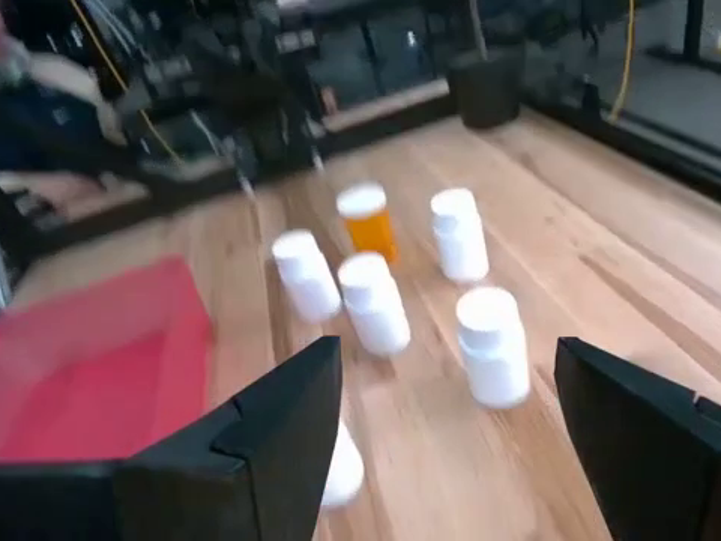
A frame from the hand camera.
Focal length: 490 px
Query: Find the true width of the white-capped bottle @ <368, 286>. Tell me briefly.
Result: About 4 cm, judging by the image.
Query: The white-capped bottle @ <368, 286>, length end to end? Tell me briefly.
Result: Approximately 8 cm.
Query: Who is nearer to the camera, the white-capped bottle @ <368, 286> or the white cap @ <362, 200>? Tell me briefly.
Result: Going with the white-capped bottle.
